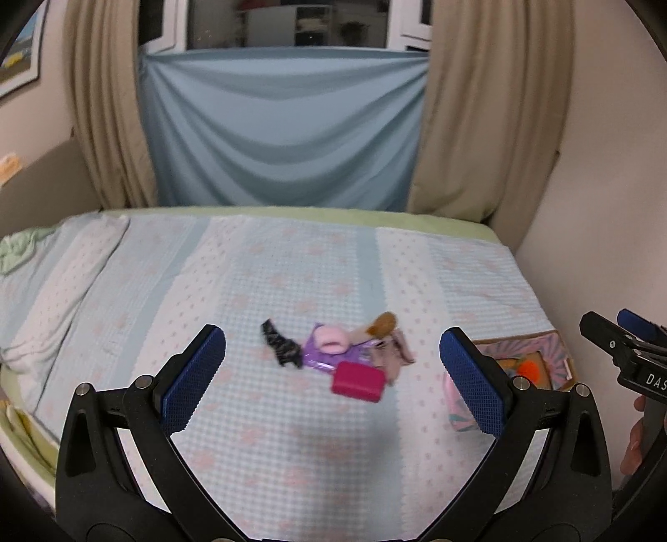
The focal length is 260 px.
How far is it from the pale blue checked cover at pixel x=292, y=271 over to the magenta pouch at pixel x=357, y=380? In cm, please. Leave out the unit. 38.4
i need the depth for the pale blue checked cover at pixel x=292, y=271
In cm, please. Leave out the unit. 73.7
Identify the one closer to the camera: the orange pompom at pixel x=530, y=369 or the blue drape at pixel x=284, y=134. orange pompom
What depth would a depth sensor at the camera report for the beige cloth at pixel x=392, y=355? In cm, please. Leave out the unit. 50.3
In this picture, how far from the camera is the brown plush at pixel x=382, y=324? In cm, please. Leave out the unit. 55.6
which of the surface at x=515, y=160 and the magenta pouch at pixel x=357, y=380 does the camera see from farther away surface at x=515, y=160
How far is the orange pompom at pixel x=530, y=369 away from the black scrap at pixel x=280, y=348? In cm, please. Leave out the unit. 58.1
Find the depth of the surface at x=431, y=193. In cm, please. Leave out the unit. 85.5
